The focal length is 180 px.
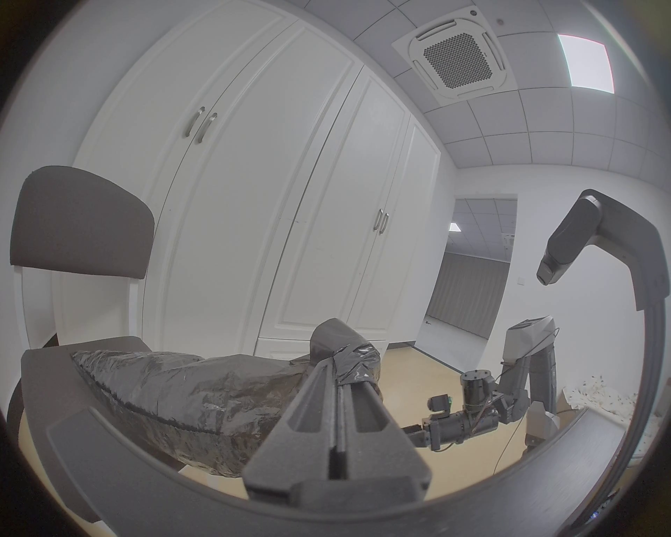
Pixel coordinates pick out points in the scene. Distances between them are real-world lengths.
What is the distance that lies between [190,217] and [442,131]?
2.813 meters

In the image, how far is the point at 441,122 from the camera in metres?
1.648

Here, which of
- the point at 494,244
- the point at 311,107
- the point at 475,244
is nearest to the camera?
the point at 311,107

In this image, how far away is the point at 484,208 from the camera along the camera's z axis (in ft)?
9.382

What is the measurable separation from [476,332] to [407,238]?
5464 mm

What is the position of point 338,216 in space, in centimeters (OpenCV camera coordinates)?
(1.2, -20.9, 69.8)

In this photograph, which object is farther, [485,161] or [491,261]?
[491,261]

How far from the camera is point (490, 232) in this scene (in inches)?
138.68

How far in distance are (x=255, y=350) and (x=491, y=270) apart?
649.5 cm

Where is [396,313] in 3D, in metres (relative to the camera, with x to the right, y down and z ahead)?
(0.369, 0.261, 1.041)

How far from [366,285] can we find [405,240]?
361mm

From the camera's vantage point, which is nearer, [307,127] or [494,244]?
[307,127]

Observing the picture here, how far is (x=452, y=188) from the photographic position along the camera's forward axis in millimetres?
2303

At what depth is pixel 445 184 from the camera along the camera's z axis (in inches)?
84.99

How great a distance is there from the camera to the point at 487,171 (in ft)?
6.211

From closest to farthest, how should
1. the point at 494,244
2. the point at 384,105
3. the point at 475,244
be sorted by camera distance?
1. the point at 384,105
2. the point at 494,244
3. the point at 475,244

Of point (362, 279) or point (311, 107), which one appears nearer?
point (311, 107)

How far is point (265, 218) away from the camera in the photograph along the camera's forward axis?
54.9cm

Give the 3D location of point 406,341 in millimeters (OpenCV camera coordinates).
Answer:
(1006, 1014, 2357)

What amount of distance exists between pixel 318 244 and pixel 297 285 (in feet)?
0.564

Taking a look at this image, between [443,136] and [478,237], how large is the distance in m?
3.390

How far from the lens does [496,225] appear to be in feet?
10.323

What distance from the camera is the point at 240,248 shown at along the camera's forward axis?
52.6 centimetres
